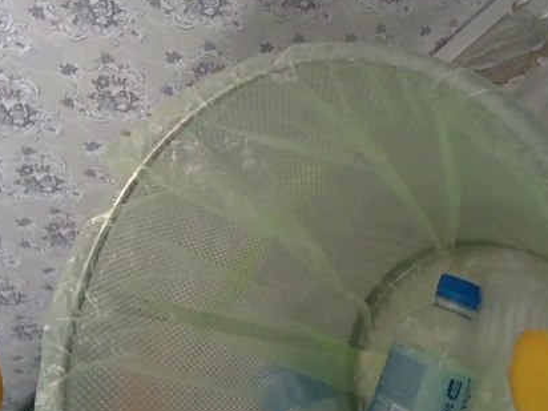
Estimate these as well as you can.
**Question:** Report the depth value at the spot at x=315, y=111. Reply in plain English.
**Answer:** Looks like 265 millimetres.

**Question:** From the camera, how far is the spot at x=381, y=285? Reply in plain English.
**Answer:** 467 millimetres.

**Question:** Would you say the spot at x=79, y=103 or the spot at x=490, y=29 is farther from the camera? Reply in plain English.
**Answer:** the spot at x=490, y=29

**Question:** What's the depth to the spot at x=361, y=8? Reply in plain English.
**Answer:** 472 millimetres, roughly.

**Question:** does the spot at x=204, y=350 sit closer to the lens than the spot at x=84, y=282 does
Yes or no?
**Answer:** no

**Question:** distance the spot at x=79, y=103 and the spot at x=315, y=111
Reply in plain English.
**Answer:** I get 257 millimetres.

